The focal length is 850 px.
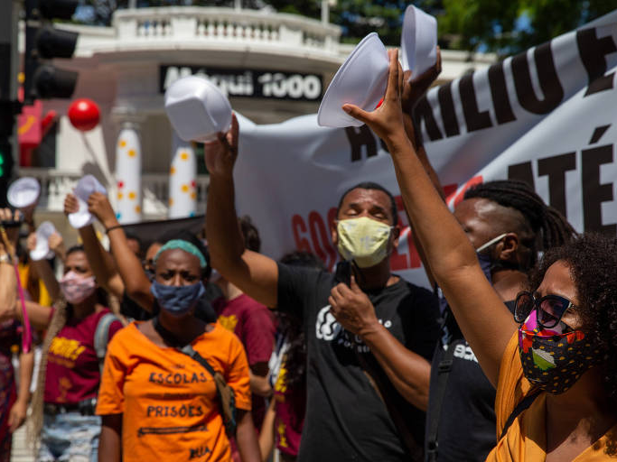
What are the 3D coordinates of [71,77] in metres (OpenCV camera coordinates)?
(-2.03, -1.32, 7.27)

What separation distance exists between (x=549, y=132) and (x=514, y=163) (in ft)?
0.74

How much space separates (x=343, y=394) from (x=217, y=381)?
2.67 feet

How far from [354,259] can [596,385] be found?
149 centimetres

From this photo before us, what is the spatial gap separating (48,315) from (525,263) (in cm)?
385

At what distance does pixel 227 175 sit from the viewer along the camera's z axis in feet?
10.7

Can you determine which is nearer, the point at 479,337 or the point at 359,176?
the point at 479,337

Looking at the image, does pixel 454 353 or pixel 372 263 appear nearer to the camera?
pixel 454 353

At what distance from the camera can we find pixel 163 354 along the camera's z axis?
3.71 meters

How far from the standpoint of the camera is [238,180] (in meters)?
5.32

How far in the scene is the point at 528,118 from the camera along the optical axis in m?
3.74

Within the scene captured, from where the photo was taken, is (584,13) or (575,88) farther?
(584,13)

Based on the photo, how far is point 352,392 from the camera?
10.2 feet

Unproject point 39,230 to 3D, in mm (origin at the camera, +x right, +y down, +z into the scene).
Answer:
(-1887, -3, 5925)

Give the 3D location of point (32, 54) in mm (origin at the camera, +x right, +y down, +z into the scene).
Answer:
(-2347, -1504, 7198)

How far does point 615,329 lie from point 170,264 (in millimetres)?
2511

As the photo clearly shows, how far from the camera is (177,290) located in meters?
3.87

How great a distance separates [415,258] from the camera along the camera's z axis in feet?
14.0

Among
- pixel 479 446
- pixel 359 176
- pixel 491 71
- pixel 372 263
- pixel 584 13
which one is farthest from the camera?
pixel 584 13

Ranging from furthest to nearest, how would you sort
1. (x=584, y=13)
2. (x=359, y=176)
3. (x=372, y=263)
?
(x=584, y=13), (x=359, y=176), (x=372, y=263)

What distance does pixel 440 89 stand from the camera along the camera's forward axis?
166 inches

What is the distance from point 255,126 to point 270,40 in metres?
13.6

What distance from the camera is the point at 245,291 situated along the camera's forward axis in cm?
353
